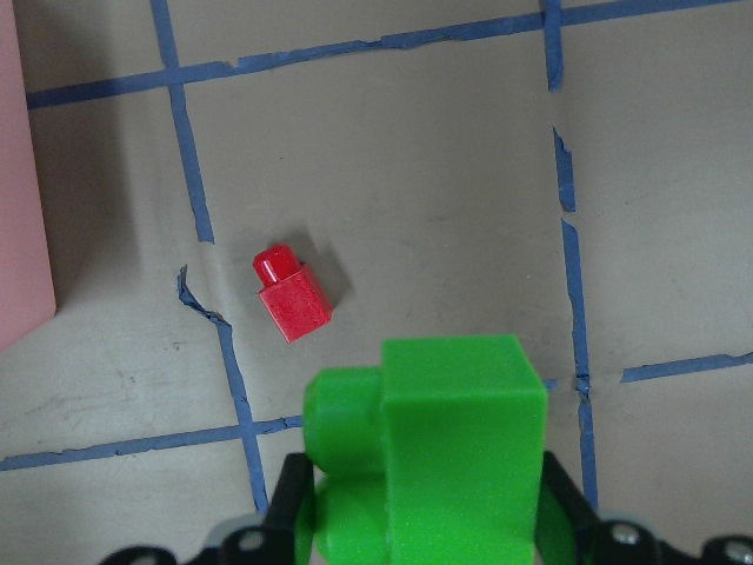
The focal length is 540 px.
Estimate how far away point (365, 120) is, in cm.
34.7
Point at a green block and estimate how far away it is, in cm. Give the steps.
Position in the image: (425, 440)
Opposite edges: (306, 450), (542, 450)
Apparent size = 542 - 306 = 236 px
True size ≈ 5.9 cm
Distance = focal length · true size / apparent size = 540 · 5.9 / 236 = 13.5 cm
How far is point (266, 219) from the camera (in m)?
0.357
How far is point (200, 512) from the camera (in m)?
0.397
